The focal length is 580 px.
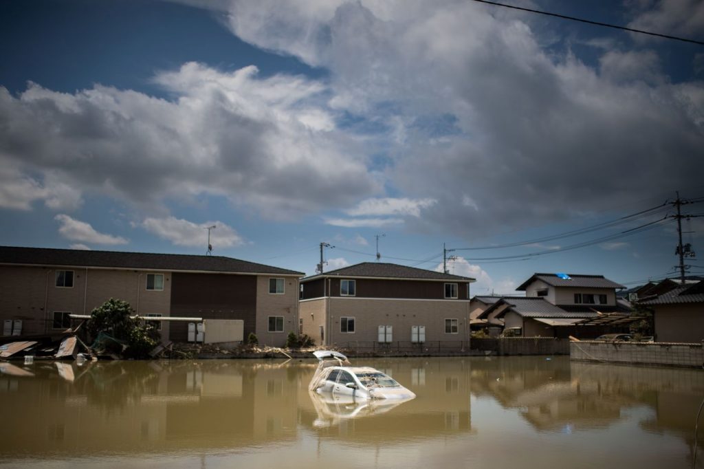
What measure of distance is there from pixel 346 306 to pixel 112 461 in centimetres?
3485

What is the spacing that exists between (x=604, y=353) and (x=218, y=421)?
99.5 feet

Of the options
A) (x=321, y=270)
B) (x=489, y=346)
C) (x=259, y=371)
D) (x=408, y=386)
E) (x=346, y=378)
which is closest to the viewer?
(x=346, y=378)

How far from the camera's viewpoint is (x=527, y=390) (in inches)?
912

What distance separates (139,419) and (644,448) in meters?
11.9

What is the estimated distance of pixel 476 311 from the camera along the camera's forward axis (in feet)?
215

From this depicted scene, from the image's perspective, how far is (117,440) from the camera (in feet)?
40.7

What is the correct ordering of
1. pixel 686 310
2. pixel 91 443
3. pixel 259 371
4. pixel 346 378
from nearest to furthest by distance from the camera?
pixel 91 443 < pixel 346 378 < pixel 259 371 < pixel 686 310

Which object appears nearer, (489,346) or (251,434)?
(251,434)

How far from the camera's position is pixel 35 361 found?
32.7 m

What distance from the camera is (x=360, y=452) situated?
1169cm

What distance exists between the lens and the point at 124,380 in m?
24.2

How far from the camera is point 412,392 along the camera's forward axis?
70.1ft

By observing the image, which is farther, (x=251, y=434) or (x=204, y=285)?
(x=204, y=285)

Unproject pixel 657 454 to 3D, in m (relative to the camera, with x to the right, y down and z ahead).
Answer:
(6.18, 4.46, 11.80)

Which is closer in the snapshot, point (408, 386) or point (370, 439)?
point (370, 439)

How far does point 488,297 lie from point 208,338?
3671cm

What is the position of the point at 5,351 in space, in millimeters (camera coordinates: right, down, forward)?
(-20066, 6742, 33750)

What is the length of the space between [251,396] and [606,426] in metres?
11.2

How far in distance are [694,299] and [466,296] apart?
18.2m

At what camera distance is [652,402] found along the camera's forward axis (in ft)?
64.2

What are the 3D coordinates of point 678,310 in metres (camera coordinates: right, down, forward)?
(20.27, 4.72, 36.25)

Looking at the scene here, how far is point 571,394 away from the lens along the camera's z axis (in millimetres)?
21797
